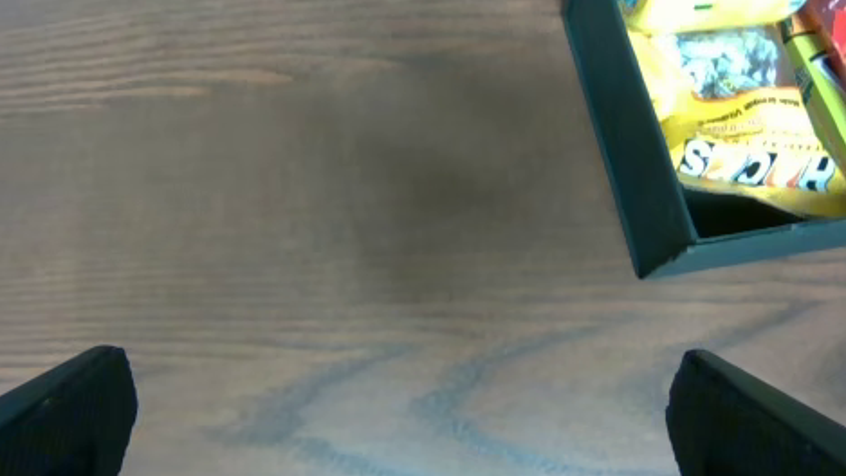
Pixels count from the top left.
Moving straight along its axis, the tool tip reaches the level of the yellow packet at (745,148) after 21.0 cm.
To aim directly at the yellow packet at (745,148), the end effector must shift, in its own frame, down.
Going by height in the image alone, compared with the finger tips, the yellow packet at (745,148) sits higher.
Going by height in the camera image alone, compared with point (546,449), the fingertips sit higher.
